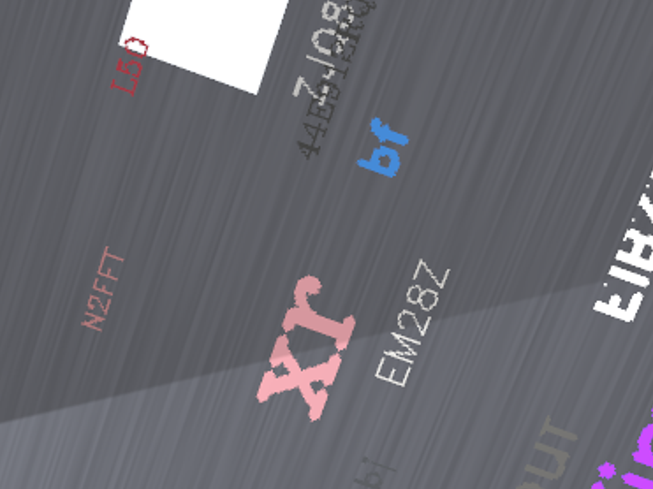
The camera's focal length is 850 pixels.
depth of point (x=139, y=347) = 8 in.
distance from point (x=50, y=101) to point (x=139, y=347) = 2 in.
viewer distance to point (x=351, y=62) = 7 in.
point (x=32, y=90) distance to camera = 7 in.
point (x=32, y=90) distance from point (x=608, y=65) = 5 in.
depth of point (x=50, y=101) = 7 in.
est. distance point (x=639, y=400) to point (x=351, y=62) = 4 in.
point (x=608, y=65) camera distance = 7 in.
